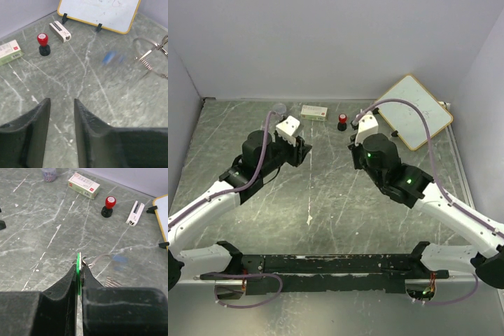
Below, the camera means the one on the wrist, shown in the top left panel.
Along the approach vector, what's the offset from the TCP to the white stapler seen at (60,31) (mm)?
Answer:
405 millimetres
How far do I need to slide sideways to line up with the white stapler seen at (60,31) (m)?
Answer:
left 0.035 metres
